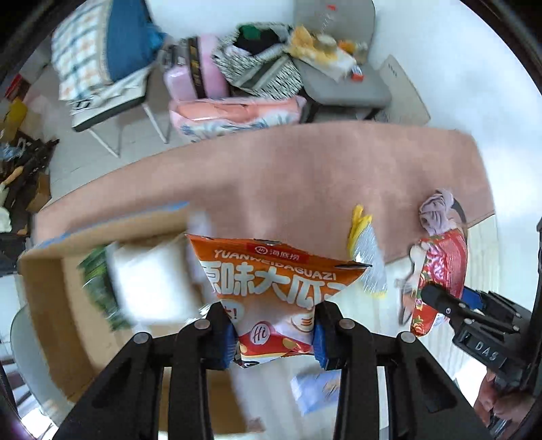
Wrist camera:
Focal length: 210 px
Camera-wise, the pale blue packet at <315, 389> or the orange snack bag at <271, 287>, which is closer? I'd say the orange snack bag.
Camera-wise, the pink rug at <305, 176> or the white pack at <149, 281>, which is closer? I'd say the white pack.
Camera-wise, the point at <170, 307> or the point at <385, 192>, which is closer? I'd say the point at <170, 307>.
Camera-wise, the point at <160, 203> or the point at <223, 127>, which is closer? I'd say the point at <160, 203>.
